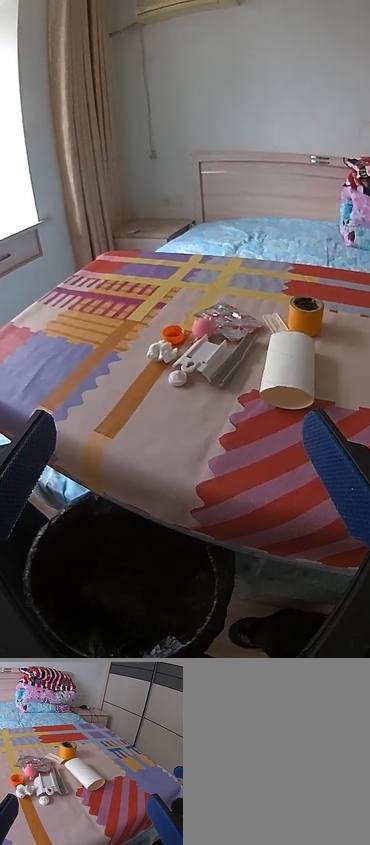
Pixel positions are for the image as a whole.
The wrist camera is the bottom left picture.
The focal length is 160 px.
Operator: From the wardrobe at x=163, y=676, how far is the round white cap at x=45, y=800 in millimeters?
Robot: 2000
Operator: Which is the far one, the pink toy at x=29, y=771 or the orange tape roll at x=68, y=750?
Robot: orange tape roll
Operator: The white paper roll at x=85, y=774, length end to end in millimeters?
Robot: 106
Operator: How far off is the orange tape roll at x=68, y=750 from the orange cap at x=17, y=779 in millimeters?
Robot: 165
